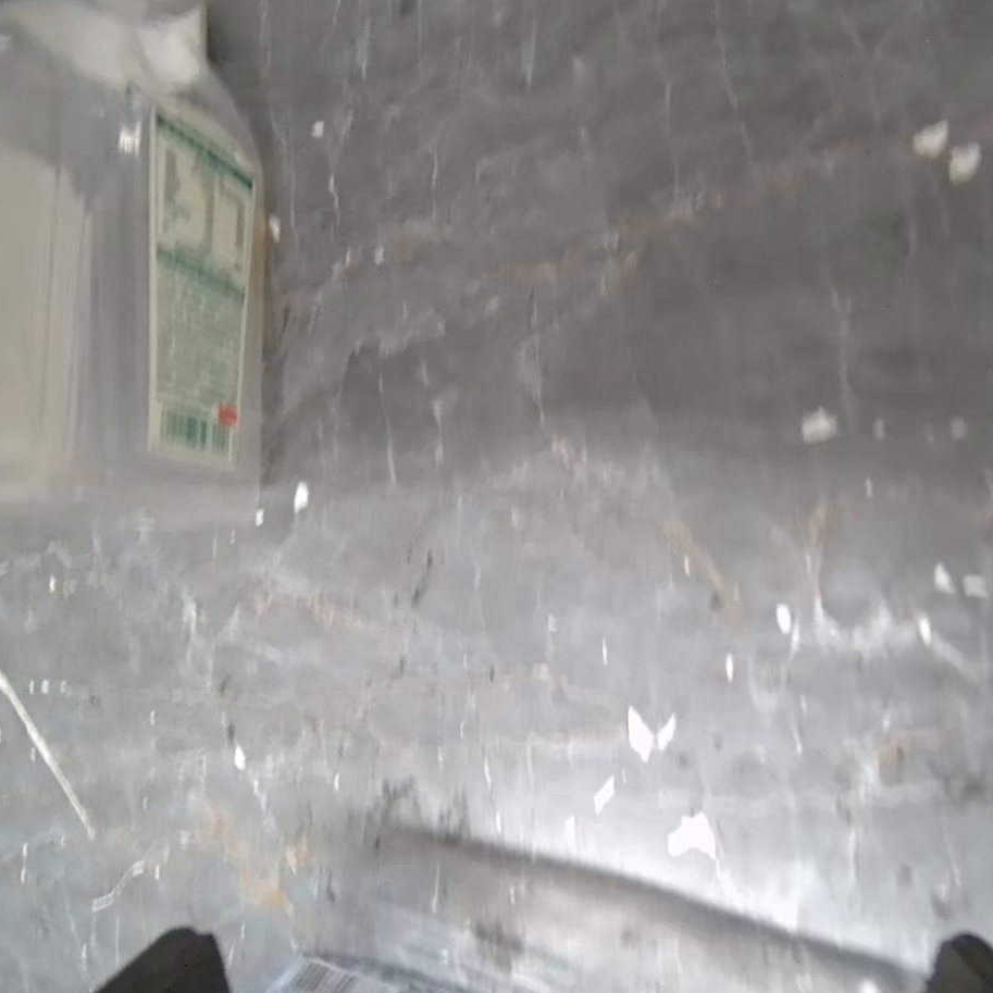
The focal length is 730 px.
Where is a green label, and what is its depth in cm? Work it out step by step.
Position in the image: (201, 298)
Endpoints: (151, 286), (248, 287)
Size in pixels = sqrt((248 - 151)**2 + (287 - 286)**2) = 97 px
Physical size ~ 2.2 cm
Depth = focal length * physical size / size in pixels = 730 * 2.2 / 97 = 16.6 cm
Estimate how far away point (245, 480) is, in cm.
19.1
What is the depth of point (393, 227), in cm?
18.6
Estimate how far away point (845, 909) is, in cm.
15.6
